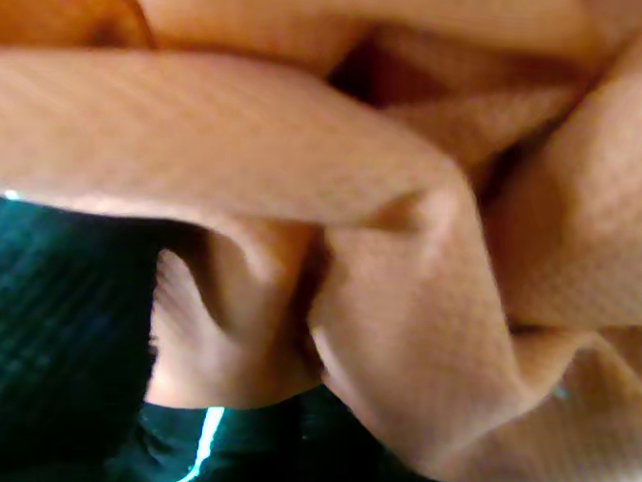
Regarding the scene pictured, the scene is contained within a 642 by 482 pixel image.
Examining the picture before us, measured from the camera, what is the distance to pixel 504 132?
65 millimetres

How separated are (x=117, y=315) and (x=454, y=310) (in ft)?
0.134

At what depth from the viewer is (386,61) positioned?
63 mm

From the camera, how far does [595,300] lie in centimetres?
6.7

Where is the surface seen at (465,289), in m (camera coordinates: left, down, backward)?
(-0.017, 0.006, -0.063)

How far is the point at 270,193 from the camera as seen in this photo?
57 millimetres

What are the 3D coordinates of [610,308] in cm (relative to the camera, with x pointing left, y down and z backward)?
(-3.6, 0.9, -6.7)

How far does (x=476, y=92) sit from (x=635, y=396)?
50mm

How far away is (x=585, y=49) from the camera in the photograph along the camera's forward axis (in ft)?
0.200

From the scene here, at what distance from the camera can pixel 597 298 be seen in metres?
0.066

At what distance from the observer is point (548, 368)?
0.071 metres

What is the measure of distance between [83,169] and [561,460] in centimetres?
7.8

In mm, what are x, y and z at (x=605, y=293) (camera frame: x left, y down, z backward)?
(-35, 7, -66)

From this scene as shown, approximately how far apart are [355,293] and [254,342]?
0.018m

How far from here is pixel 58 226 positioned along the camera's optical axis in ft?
0.196

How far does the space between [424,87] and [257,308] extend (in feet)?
0.117

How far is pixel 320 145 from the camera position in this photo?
5.7 centimetres

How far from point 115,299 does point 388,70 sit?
0.140 ft
